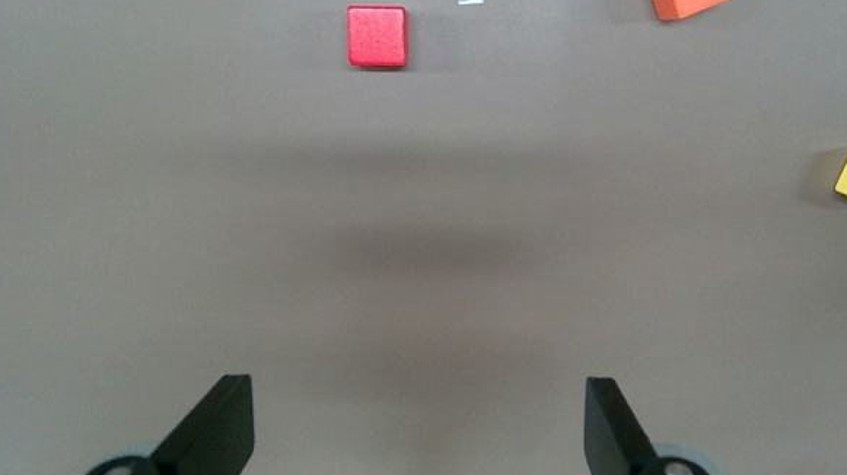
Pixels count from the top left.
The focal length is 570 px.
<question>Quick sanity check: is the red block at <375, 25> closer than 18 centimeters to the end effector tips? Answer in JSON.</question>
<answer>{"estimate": false}</answer>
